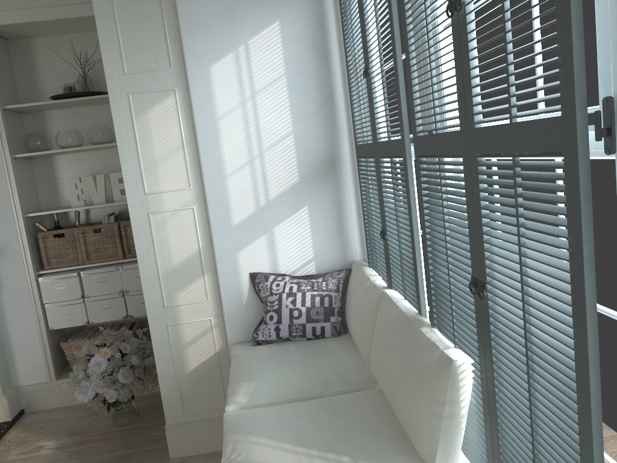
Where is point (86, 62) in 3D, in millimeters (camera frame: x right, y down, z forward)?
(-1570, -1195, 3778)

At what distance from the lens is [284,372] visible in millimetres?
2304

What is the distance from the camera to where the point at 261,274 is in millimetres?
2818

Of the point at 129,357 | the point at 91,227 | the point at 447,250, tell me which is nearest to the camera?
the point at 447,250

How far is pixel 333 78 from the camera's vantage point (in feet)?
9.02

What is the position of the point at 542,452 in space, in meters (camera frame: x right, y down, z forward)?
(0.49, 0.46, 1.12)

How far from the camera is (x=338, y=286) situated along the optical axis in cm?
274

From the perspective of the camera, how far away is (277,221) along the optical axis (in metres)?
2.82

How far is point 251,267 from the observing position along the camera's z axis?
9.30 ft

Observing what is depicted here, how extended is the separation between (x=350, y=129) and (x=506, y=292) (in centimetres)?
176

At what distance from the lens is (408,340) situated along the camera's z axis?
176 cm

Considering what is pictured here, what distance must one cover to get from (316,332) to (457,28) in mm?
1762

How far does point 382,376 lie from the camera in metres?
1.92

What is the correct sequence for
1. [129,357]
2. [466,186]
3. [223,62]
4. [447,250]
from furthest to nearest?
[129,357] → [223,62] → [447,250] → [466,186]

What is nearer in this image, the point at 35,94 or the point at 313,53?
the point at 313,53

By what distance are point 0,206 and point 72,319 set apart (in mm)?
903

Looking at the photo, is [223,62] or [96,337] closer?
[223,62]

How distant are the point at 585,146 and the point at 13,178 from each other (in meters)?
3.67

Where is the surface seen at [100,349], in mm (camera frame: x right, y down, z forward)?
(-1274, 723, 3280)

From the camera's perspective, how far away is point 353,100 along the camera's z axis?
2.51 meters

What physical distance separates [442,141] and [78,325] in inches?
124

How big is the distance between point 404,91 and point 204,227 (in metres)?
1.43

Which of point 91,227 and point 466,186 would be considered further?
point 91,227
